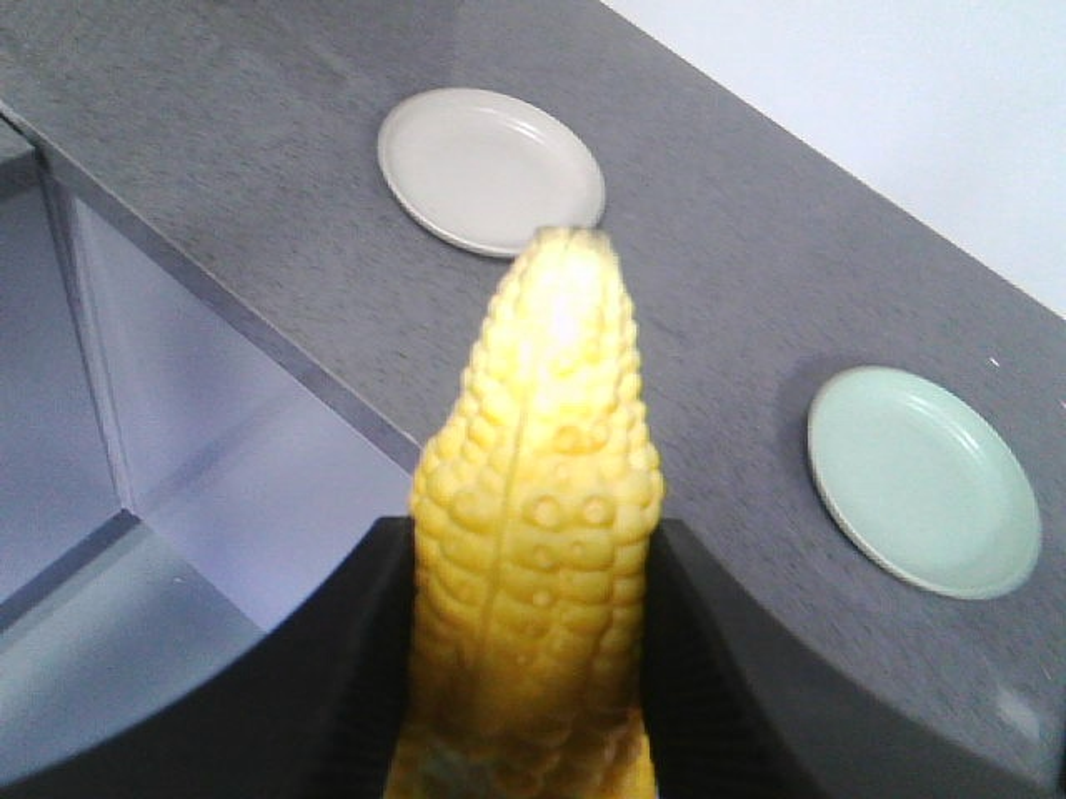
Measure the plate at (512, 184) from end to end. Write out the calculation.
Actual size ≈ 19.8 cm
Edges: (384, 120), (593, 224)
Size in the image = sqrt((593 - 384)^2 + (224 - 120)^2) = 233 px
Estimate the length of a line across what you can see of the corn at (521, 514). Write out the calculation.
Actual size ≈ 3.2 cm
Edges: (411, 511), (656, 518)
Size in the image = sqrt((656 - 411)^2 + (518 - 511)^2) = 245 px
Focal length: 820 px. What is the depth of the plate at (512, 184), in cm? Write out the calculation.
Depth = focal length * actual size / size in the image = 820 * 19.8 / 233 = 69.7 cm
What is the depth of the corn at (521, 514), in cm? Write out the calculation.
Depth = focal length * actual size / size in the image = 820 * 3.2 / 245 = 10.7 cm
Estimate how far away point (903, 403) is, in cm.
69.2
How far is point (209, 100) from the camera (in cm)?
68.9
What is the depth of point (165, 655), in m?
1.164
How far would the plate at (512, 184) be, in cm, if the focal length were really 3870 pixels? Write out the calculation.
Depth = focal length * actual size / size in the image = 3870 * 19.8 / 233 = 328.9 cm
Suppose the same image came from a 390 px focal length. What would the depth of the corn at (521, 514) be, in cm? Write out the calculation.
Depth = focal length * actual size / size in the image = 390 * 3.2 / 245 = 5.1 cm
